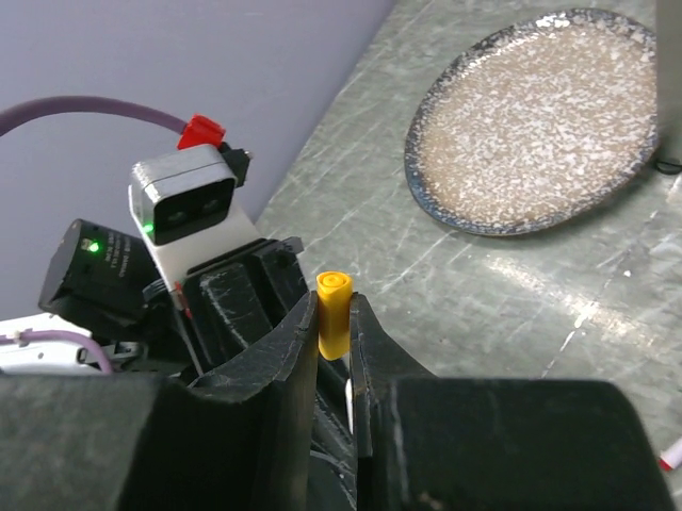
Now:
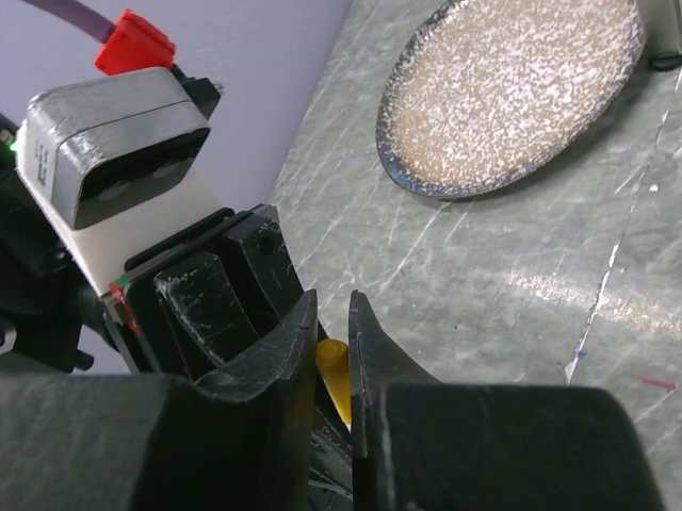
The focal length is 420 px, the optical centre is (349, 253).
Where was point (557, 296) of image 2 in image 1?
[530, 338]
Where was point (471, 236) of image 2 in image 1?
[470, 267]
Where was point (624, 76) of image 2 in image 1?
[632, 171]
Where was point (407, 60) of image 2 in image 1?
[448, 78]
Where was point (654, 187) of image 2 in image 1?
[628, 273]
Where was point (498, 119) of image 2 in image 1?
[517, 168]
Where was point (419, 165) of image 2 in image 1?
[439, 187]
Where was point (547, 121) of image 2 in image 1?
[558, 186]
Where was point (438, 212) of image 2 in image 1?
[446, 235]
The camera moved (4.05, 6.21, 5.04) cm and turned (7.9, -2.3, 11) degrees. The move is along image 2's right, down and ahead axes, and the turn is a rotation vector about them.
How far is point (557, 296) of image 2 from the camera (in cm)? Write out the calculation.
Match in image 1: (530, 338)
Lens distortion: small
Corrected for the turn = (530, 338) rotated by (-7.9, 2.3, -11) degrees = (576, 362)
Parallax in y = 362 - 296 = 66 px
Pixels from centre = 362 - 253 = 109 px
Depth = (focal length * move down - pixels from centre * move ahead) / parallax = (420 * 6.21 - 109 * 5.04) / 66 = (2608.2 - 549.36) / 66 = 2058.84 / 66 = 31.2 cm
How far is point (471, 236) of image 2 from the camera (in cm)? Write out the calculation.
Match in image 1: (470, 267)
Lens distortion: small
Corrected for the turn = (470, 267) rotated by (-7.9, 2.3, -11) degrees = (496, 300)
Parallax in y = 300 - 236 = 64 px
Pixels from centre = 300 - 253 = 47 px
Depth = (focal length * move down - pixels from centre * move ahead) / parallax = (420 * 6.21 - 47 * 5.04) / 64 = (2608.2 - 236.88) / 64 = 2371.32 / 64 = 37.1 cm
